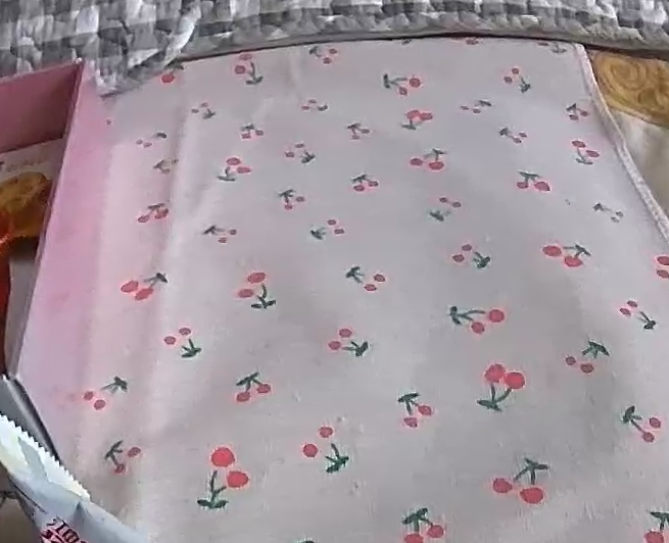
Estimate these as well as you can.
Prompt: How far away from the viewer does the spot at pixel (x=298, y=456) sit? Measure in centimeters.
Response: 20 cm

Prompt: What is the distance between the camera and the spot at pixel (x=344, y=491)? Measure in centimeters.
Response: 20 cm

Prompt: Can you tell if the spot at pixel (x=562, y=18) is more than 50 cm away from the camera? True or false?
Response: False

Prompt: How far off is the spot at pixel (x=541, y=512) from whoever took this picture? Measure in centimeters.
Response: 19 cm

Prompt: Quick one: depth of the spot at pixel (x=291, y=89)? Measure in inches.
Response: 14 in

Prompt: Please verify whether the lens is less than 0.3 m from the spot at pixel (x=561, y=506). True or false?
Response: True

